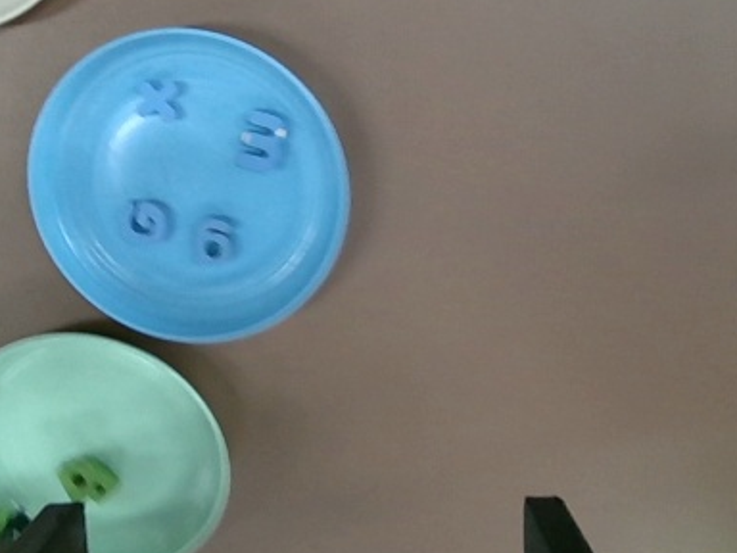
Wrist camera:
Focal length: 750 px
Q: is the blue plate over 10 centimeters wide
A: Yes
